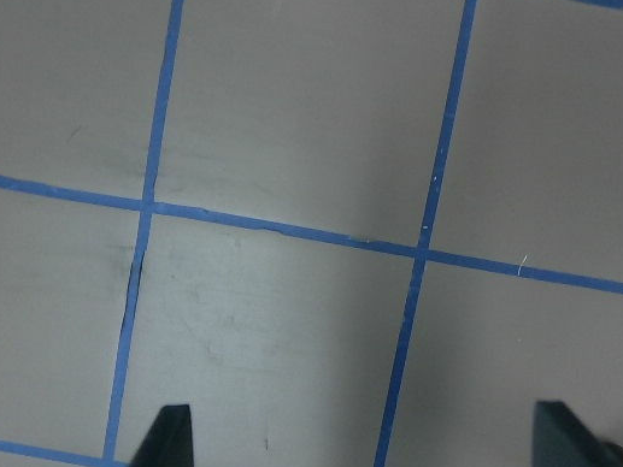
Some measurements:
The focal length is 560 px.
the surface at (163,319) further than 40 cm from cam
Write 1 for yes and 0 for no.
1
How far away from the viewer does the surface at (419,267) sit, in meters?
About 0.485 m
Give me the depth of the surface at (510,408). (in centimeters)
About 50.1 cm
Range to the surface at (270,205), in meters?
About 0.478 m
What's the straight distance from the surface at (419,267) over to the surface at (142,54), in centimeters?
About 29.7 cm
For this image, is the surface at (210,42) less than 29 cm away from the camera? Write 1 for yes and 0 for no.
0
